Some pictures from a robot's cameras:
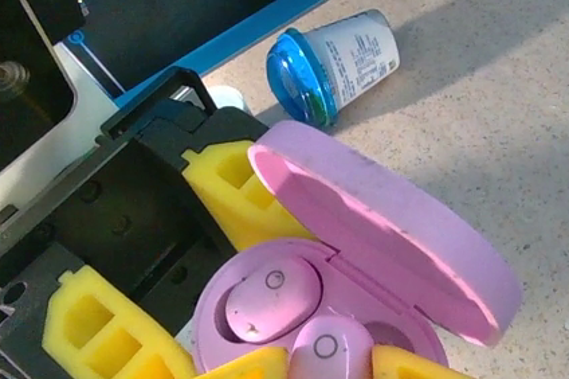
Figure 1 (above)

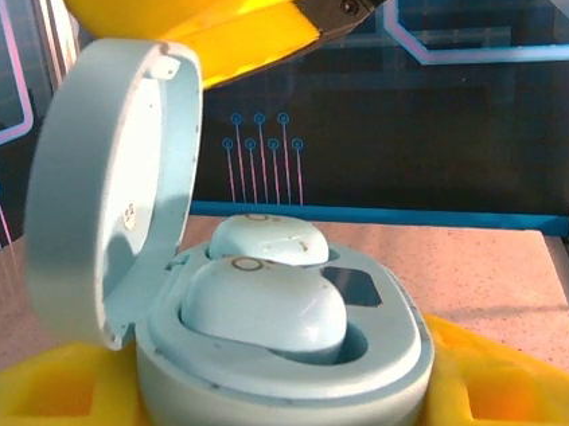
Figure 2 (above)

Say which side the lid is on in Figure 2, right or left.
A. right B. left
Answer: B.
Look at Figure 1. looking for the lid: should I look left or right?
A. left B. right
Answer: B.
